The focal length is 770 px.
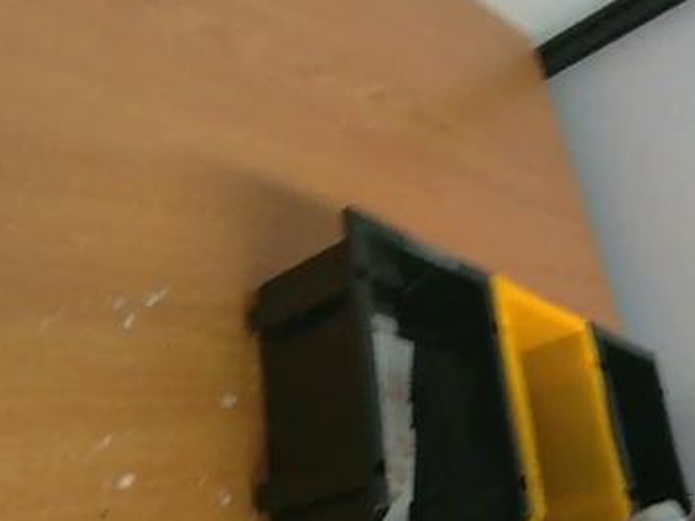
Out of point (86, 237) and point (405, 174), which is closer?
point (86, 237)

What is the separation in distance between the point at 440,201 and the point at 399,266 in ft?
0.671

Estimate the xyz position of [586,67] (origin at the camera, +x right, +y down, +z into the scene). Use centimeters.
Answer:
(28.2, -22.6, 90.1)

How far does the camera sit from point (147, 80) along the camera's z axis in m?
0.412

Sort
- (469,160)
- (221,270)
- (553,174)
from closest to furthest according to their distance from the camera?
(221,270) < (469,160) < (553,174)

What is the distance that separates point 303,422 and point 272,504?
4.0 centimetres

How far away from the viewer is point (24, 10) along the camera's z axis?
37.2 centimetres

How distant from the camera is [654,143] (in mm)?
830

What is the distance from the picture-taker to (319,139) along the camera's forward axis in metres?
0.504

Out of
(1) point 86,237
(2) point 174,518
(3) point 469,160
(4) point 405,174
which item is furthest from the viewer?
(3) point 469,160

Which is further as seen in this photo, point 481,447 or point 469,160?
point 469,160

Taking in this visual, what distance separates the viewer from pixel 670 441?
22.23 inches

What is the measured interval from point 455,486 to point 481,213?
28.8 centimetres

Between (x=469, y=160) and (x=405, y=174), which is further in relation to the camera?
(x=469, y=160)

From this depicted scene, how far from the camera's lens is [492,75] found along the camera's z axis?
76.6 centimetres

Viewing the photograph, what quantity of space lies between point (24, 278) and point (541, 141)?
60.0 centimetres

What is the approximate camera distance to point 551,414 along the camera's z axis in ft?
1.679

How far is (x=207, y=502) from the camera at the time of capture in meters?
0.334

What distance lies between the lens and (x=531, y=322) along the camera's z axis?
491mm

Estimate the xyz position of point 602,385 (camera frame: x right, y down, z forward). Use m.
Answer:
(0.173, 0.084, 0.499)

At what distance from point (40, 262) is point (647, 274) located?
0.665 metres

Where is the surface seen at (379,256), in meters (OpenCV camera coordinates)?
(0.017, -0.001, 0.384)

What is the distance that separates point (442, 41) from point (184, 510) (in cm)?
50.8
